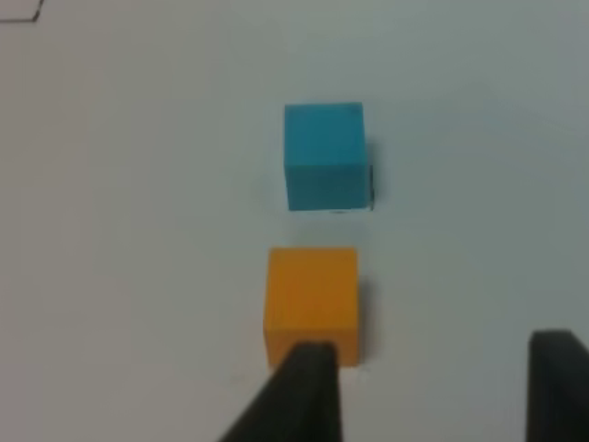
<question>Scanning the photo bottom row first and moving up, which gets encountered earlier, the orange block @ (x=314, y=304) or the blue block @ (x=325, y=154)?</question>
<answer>the orange block</answer>
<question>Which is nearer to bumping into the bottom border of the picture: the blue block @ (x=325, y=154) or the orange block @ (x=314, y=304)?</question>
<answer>the orange block</answer>
